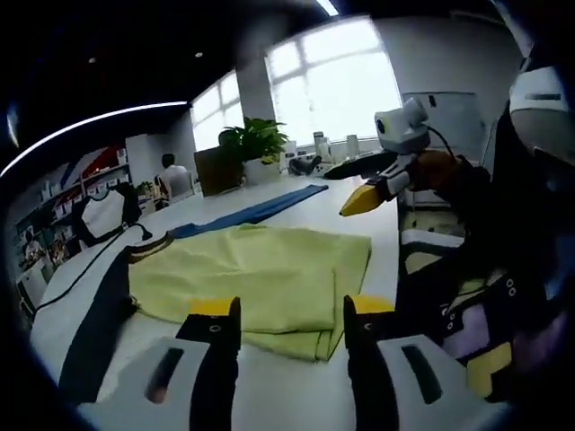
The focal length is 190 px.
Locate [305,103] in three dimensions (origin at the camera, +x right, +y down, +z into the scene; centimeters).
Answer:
(15.5, -151.1, 229.3)

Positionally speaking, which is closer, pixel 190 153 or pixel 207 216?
pixel 207 216

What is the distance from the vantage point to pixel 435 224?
5.086 ft

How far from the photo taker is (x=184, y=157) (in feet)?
13.621

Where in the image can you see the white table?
[297,386]

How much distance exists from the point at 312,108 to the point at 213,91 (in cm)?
231.5

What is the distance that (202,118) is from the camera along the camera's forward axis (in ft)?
11.322

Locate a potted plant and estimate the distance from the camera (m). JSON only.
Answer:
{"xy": [244, 144], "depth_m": 0.892}

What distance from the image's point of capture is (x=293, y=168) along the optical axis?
95.2cm

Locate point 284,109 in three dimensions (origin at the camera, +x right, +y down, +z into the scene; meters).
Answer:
(-0.138, -1.525, 2.468)

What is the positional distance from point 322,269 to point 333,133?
7.903ft

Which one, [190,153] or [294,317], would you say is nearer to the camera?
[294,317]

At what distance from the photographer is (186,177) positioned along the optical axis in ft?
7.719

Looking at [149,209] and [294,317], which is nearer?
[294,317]

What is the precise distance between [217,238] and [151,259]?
0.491 ft

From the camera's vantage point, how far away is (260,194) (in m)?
0.676

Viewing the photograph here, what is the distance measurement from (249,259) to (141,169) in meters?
5.307

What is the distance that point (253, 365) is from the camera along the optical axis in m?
0.100

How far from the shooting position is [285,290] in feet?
0.576
